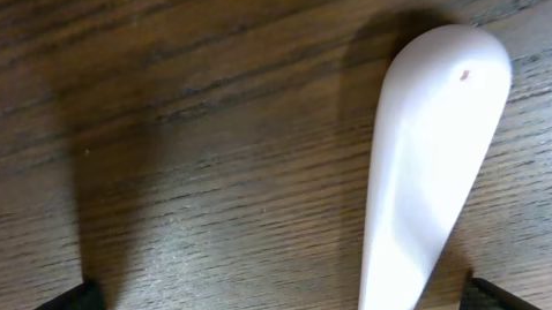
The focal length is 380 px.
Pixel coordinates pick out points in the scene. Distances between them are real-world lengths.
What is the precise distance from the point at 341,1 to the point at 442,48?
0.72 inches

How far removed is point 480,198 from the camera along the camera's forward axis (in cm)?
8.1

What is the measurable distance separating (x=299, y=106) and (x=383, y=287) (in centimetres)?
4.8

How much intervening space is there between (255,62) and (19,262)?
7.7 cm

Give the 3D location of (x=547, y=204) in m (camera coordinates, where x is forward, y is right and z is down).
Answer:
(0.082, 0.061, 0.011)

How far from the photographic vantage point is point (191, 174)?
0.08 metres

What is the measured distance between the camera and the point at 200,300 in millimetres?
97

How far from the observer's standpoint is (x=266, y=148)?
0.249 ft

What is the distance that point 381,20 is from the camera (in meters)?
0.06

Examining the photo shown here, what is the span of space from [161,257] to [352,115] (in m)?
0.06

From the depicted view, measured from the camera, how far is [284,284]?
0.309ft

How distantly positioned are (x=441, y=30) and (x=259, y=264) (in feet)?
0.21

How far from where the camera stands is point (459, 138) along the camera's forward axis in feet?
0.21

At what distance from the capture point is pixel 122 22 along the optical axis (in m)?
0.07

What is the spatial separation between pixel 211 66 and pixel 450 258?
7.2cm

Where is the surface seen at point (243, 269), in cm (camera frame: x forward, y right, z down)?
(9.2, -0.8, 2.8)

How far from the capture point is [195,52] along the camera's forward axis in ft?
0.22

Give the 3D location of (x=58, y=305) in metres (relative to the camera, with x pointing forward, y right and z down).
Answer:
(0.078, -0.046, 0.032)
